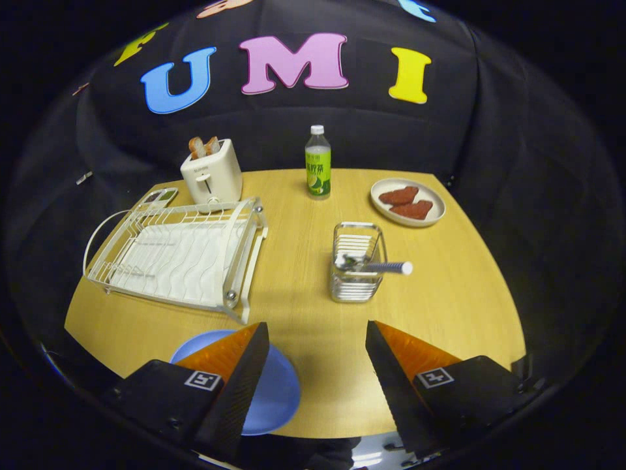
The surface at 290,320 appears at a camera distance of 30 cm.
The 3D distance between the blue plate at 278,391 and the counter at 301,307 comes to 16 cm.
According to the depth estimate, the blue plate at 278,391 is 20 cm from the camera.
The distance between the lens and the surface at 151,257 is 40 cm.
